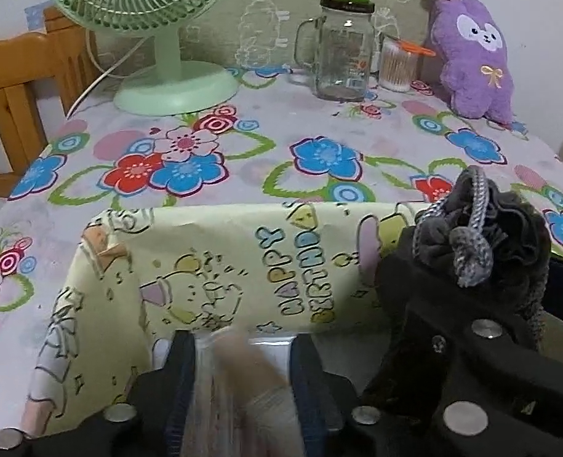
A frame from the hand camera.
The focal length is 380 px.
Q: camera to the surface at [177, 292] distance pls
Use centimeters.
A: 17.2
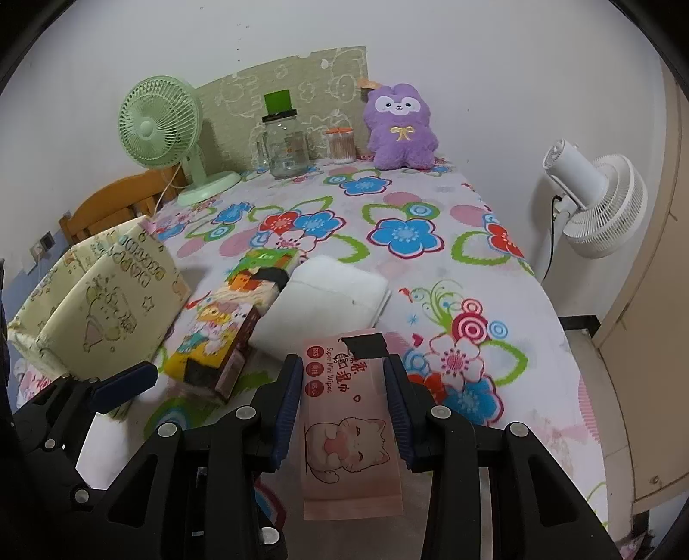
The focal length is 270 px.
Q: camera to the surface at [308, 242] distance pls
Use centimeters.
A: 28.6
